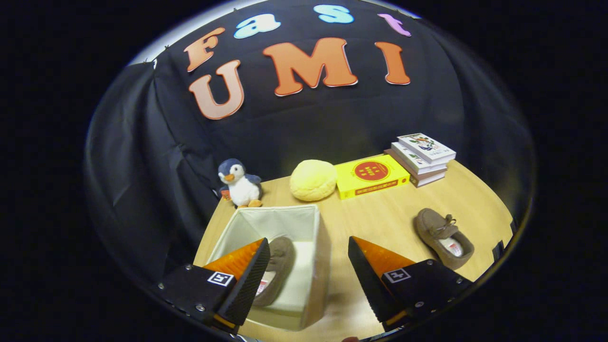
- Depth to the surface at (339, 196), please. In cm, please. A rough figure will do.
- About 53cm.
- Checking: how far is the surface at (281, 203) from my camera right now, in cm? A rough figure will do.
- About 56cm.
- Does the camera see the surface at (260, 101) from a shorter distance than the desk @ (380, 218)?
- No.
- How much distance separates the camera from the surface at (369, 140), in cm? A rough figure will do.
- About 71cm.
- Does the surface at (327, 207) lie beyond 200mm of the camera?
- Yes.
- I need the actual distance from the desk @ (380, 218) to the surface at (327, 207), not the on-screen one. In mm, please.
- About 173mm.
